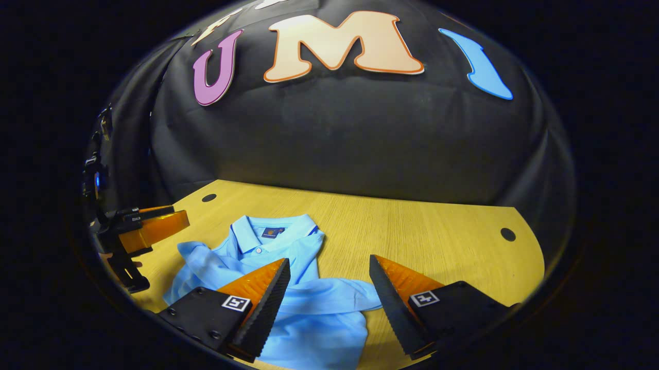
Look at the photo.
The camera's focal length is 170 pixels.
(1) distance from point <328, 268> to point <287, 186>, in centimeters? Tell me briefly.
Solution: Roughly 32.2 centimeters in a straight line.
(2) Between point <218, 106> and point <215, 88>, what's the distance, in centimeters? Tell me briefly.
Solution: Close to 7.6 centimeters.
(3) How far from the camera would you say point <233, 231> is, in centimeters? Tell me briefly.
Solution: I'd estimate 28.5 centimeters.
(4) Compare the depth of point <328, 268> and point <215, 88>. Which is farther? Tell me briefly.
Solution: point <215, 88>
(5) How far is point <233, 231> to point <399, 85>, in centimeters? Tell me briefly.
Solution: About 48.8 centimeters.
(6) Of the two, point <287, 186> and point <375, 258>, which is closest to the camera? Tell me briefly.
Solution: Point <375, 258>, I think.
(7) Compute the depth of point <218, 106> in camera coordinates. I need it in centimeters. Tell me briefly.
Solution: Close to 35.9 centimeters.
